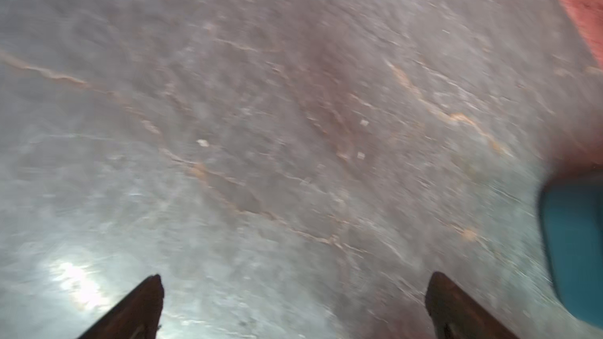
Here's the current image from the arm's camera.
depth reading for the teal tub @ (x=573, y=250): 27 cm
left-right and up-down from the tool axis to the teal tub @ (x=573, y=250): 29 cm right, 13 cm down
